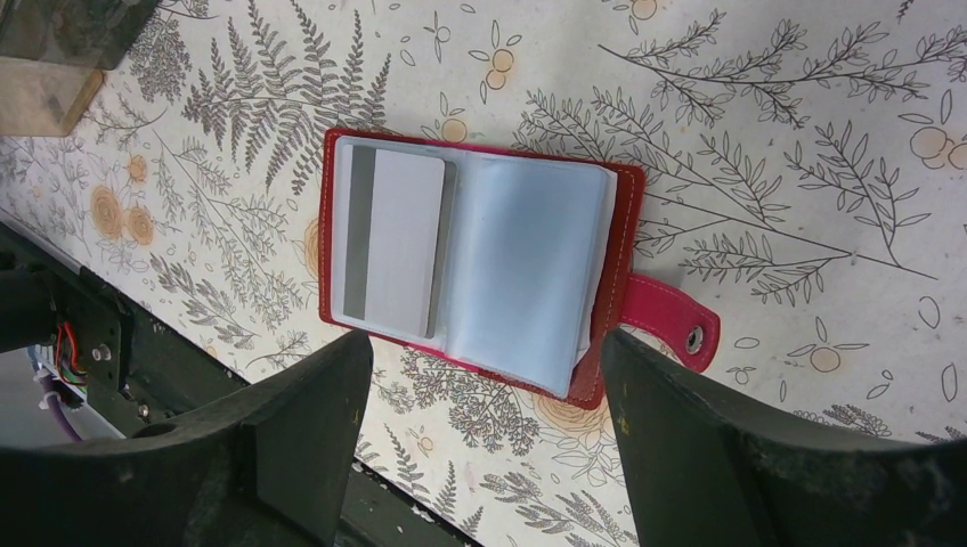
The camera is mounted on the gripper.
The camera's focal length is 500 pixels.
find the forward offset of the red leather located at (663, 310) from the fingertips along the approach axis
A) 0.030 m
B) 0.081 m
C) 0.019 m
D) 0.050 m
Answer:
A) 0.030 m
Estimate how far the red leather located at (663, 310) sits to the left or right of the gripper tips.
A) right 0.068 m
B) left 0.068 m
Answer:
A) right 0.068 m
